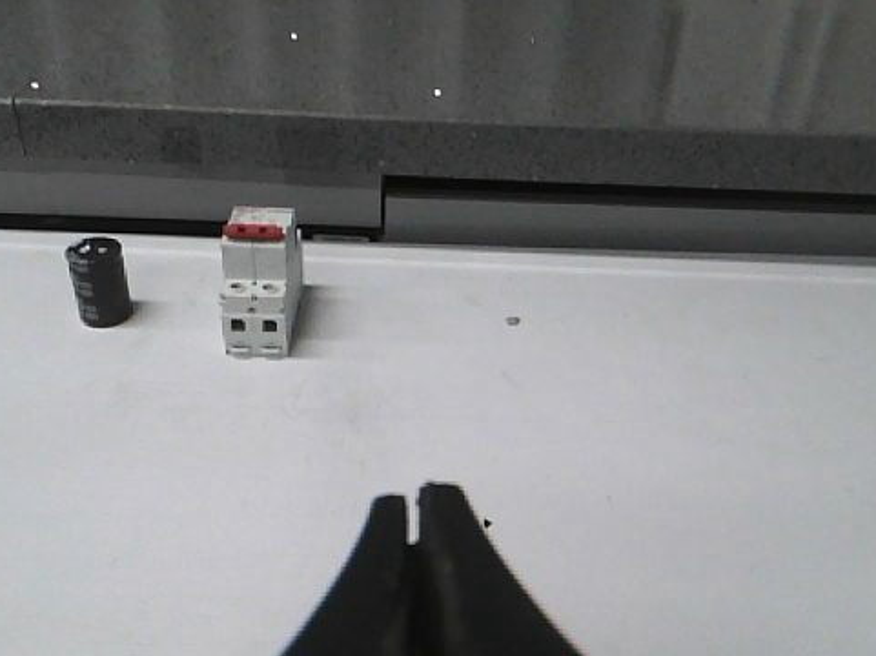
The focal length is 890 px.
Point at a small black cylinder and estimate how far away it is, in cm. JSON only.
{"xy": [93, 257], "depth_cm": 50.0}
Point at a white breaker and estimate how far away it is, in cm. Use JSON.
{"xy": [259, 235], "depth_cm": 47.7}
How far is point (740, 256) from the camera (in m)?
0.612
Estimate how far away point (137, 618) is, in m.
0.359
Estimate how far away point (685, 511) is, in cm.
41.5
